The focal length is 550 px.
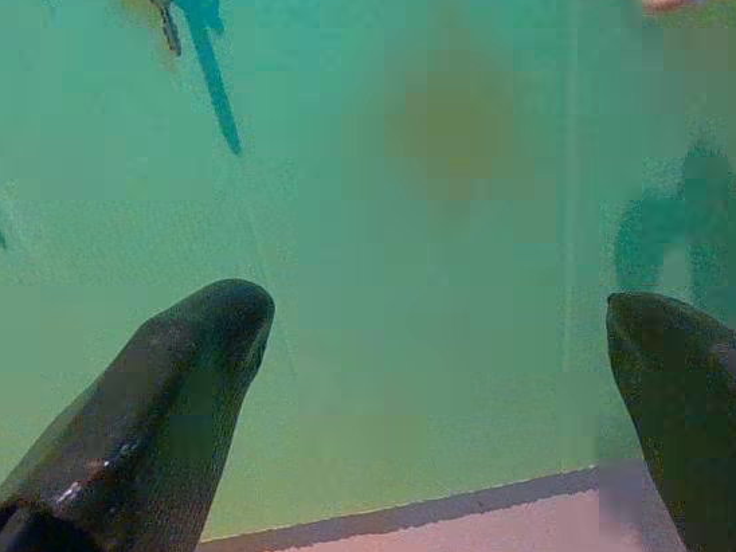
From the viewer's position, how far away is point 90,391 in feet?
0.221

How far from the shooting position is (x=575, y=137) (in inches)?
7.92

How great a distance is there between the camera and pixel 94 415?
0.063m

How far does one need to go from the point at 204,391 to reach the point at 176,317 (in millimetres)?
12

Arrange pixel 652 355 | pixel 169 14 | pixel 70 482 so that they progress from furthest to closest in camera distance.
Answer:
1. pixel 169 14
2. pixel 652 355
3. pixel 70 482

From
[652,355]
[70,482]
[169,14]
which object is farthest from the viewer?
[169,14]

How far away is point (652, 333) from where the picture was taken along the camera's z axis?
0.085 m

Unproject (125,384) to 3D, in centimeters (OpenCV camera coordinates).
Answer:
(-2.9, 1.3, 6.6)

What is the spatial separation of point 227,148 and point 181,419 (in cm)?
14.2

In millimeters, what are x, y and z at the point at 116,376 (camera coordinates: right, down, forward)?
(-31, 12, 68)

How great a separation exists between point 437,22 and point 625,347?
12.9 centimetres

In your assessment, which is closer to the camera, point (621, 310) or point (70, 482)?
point (70, 482)

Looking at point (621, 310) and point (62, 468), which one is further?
point (621, 310)

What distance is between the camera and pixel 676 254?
0.232 m

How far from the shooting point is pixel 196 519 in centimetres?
7.6

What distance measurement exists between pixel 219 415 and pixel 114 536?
24 mm

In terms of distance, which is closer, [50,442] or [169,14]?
[50,442]

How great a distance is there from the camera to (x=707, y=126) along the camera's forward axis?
20.1 centimetres

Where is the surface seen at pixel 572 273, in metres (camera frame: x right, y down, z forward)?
(0.088, -0.001, 0.233)

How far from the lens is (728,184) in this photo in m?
0.215

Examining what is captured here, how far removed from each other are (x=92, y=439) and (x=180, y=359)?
0.54 inches

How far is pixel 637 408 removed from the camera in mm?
90
